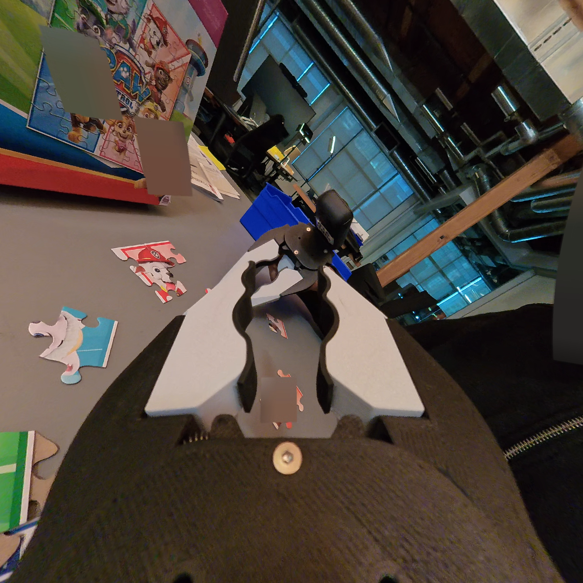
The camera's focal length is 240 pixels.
camera range to the spot at <332, 500> = 45 mm
the spot at <423, 405> range from camera = 64 mm
the spot at <141, 363> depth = 75 mm
the spot at <298, 100> depth estimate = 4979 mm
camera-to-spot at <349, 366> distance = 75 mm
depth reading for the spot at <134, 308> = 202 mm
